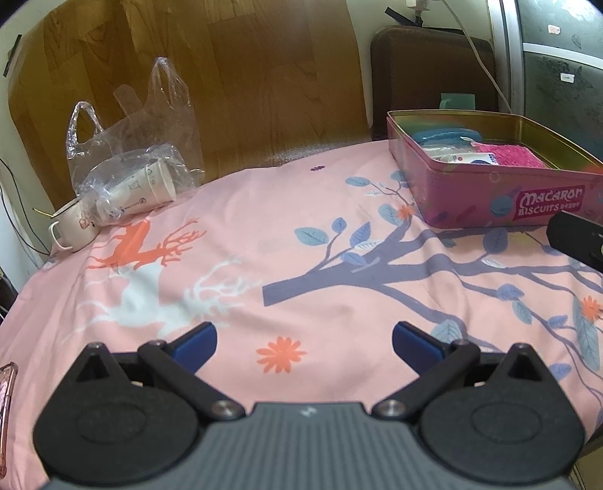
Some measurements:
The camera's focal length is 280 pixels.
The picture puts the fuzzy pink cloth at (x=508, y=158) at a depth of 27.0 centimeters.
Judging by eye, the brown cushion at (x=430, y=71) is 43.8 centimeters from the camera.
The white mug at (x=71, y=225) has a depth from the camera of 35.1 centimeters.
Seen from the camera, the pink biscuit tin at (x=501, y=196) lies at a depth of 20.8 centimeters.
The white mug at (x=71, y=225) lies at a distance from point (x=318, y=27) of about 55.5 centimeters.
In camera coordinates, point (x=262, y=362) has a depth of 16.6 centimeters.
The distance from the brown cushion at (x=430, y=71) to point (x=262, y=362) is 58.8 centimeters.
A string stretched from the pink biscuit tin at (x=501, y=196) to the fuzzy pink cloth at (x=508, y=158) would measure 11.9 centimeters.
